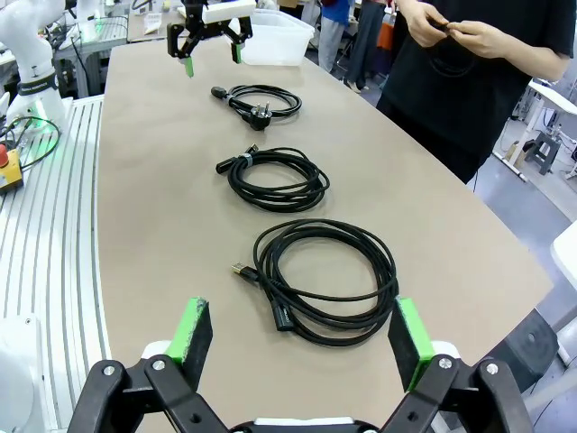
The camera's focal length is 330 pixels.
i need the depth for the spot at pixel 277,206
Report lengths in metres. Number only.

0.409

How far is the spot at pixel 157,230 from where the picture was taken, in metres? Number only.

0.363

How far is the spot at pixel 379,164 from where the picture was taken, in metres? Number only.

0.539

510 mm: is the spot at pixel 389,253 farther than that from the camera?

No.

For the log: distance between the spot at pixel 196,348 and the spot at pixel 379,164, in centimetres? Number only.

49.2

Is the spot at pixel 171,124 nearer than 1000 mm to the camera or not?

Yes.

